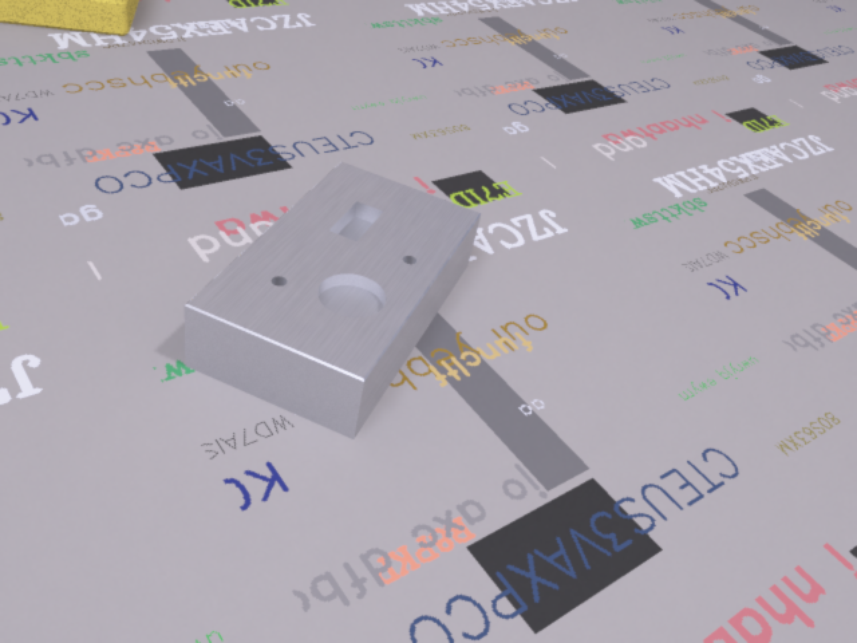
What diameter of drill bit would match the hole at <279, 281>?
Approximately 0.5 cm.
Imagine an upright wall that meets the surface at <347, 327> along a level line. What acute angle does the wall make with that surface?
Approximately 90°.
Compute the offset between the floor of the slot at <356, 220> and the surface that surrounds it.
Approximately 0.6 cm.
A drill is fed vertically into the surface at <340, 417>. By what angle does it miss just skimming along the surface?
Approximately 0°.
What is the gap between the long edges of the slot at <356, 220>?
Approximately 1.0 cm.
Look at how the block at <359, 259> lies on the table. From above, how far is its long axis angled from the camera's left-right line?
Approximately 68°.
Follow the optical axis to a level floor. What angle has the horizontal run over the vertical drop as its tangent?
Approximately 50°.
